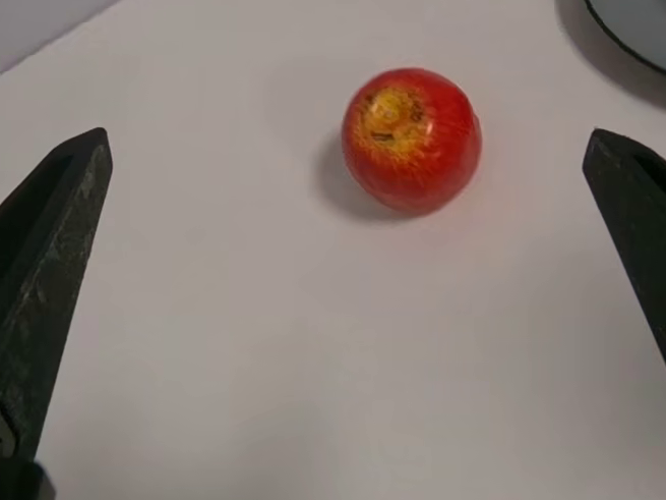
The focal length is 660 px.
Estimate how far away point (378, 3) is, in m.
0.490
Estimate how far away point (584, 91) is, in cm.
40.0
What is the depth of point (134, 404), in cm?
39.4
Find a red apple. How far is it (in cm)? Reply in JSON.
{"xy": [413, 142], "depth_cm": 34.4}
